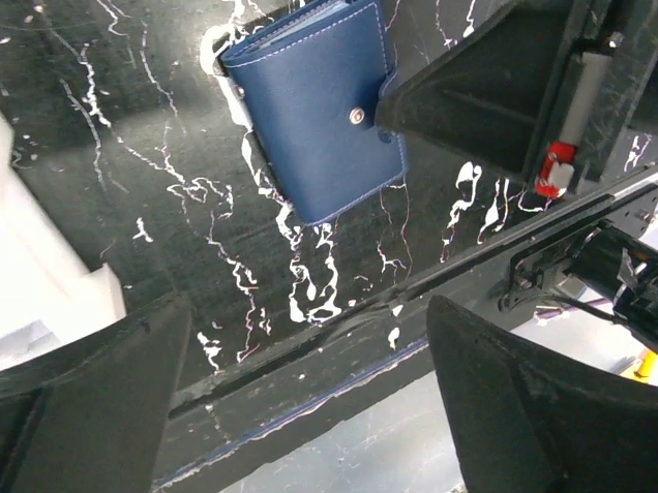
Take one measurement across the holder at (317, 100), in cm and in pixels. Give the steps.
Real size: about 7.4 cm
Edge pixels: (259, 138), (390, 78)
Size in the image = sqrt((390 - 259)^2 + (138 - 78)^2) = 144 px
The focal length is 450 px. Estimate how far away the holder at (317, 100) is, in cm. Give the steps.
Depth = focal length * real size / size in the image = 450 * 7.4 / 144 = 23.1 cm
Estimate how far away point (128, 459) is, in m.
0.103
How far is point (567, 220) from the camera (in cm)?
42.6
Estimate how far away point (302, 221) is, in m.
0.276
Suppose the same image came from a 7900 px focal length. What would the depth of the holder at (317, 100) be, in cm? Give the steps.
Depth = focal length * real size / size in the image = 7900 * 7.4 / 144 = 406.0 cm
